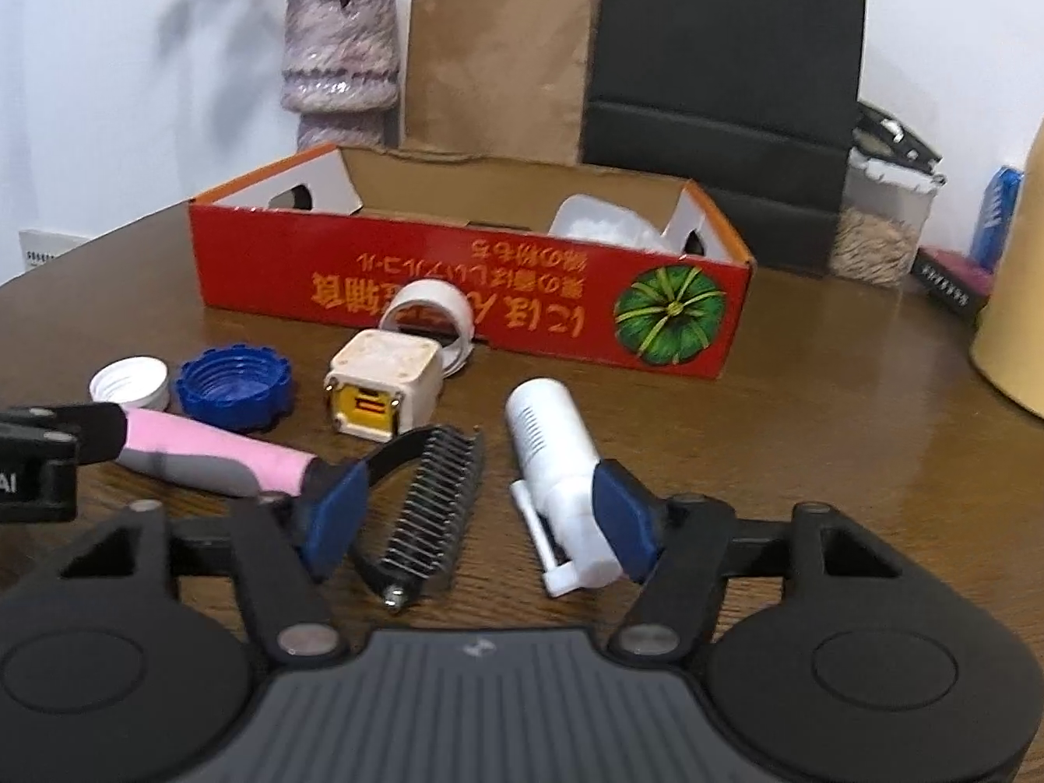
**Question:** Taking the white spray bottle as reference, does the pink-handled grooming comb lie to the right or left of it in the picture?
**Answer:** left

**Question:** In terms of width, is the cream cube charger larger than 0.02 metres?
**Answer:** Yep.

**Question:** Consider the pink-handled grooming comb. Is the cream cube charger to its right or its left in the image?
**Answer:** right

